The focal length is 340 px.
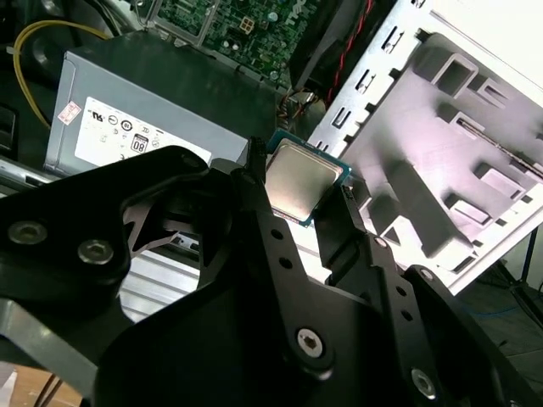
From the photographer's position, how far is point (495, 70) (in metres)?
0.33

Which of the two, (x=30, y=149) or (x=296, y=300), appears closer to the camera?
(x=296, y=300)

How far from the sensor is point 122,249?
69 millimetres

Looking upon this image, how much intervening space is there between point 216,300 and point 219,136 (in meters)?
0.15

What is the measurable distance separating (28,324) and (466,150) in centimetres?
41.1

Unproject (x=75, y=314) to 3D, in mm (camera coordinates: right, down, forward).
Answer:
(-37, 21, 64)

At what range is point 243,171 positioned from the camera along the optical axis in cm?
11.7

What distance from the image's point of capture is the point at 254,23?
28.8 centimetres

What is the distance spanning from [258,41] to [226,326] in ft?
0.95

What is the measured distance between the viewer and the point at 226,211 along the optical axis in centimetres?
10.6

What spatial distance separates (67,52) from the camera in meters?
0.18

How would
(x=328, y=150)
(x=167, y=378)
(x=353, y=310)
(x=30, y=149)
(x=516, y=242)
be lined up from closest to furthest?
(x=167, y=378)
(x=353, y=310)
(x=328, y=150)
(x=30, y=149)
(x=516, y=242)

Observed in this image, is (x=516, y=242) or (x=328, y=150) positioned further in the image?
(x=516, y=242)

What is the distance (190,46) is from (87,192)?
0.27 metres

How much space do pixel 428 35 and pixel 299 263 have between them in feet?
1.04

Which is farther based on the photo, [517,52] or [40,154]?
[517,52]

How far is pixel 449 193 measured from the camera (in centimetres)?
39.9

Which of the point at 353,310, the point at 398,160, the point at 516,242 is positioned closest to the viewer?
the point at 353,310

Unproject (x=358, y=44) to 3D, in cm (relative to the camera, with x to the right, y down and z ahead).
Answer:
(4.5, -8.1, 17.1)

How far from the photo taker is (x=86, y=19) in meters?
0.30

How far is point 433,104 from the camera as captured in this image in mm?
342

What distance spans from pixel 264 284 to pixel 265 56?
281 mm

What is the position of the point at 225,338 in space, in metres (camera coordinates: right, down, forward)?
(-0.009, 0.027, 0.065)
